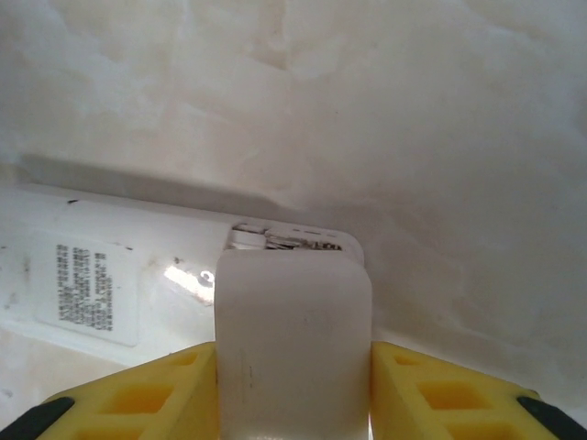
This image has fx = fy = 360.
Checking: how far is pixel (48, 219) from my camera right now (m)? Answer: 0.111 meters
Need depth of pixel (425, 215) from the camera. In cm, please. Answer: 9.8 centimeters
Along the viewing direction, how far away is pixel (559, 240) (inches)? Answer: 3.5 inches
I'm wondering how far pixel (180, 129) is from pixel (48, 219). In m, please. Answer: 0.050 meters
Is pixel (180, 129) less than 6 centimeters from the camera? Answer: nope
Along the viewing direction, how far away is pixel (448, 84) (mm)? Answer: 91 millimeters
